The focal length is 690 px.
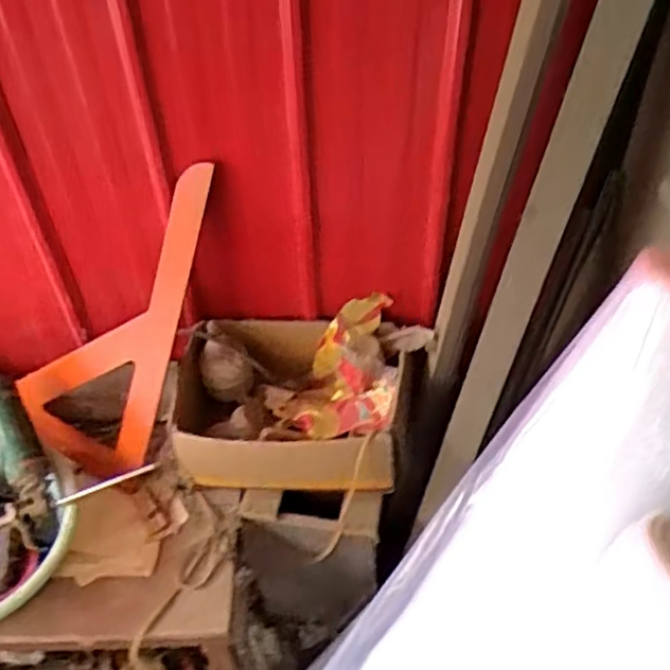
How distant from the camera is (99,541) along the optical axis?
1.20m

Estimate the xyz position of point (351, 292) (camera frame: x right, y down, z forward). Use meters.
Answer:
(0.036, -0.093, 1.477)

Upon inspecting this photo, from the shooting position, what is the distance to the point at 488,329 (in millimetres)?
1050

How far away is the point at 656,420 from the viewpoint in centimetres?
60.7

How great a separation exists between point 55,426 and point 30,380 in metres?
0.10

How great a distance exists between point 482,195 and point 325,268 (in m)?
0.48

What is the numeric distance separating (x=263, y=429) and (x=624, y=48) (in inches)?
30.57

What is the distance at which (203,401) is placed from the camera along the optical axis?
1.40 m

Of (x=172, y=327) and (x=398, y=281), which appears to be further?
(x=398, y=281)

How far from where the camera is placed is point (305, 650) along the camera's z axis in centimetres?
140.4

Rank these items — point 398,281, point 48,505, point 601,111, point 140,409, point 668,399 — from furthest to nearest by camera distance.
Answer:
1. point 398,281
2. point 140,409
3. point 48,505
4. point 601,111
5. point 668,399

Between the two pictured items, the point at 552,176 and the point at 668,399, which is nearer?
the point at 668,399

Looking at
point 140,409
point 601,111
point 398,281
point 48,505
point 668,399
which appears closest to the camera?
point 668,399

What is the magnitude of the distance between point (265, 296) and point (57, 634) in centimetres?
71.0

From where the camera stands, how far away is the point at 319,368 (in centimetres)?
132.1

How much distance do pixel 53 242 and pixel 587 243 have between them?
90.8 cm

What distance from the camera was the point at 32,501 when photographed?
3.730 ft

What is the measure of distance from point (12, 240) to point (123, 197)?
21.1cm

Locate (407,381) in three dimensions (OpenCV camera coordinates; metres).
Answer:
(0.130, 0.082, 1.226)

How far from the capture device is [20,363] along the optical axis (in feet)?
4.53

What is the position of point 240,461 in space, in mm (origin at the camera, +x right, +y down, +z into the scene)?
(-157, 210, 1147)

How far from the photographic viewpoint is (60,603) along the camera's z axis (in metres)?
1.13
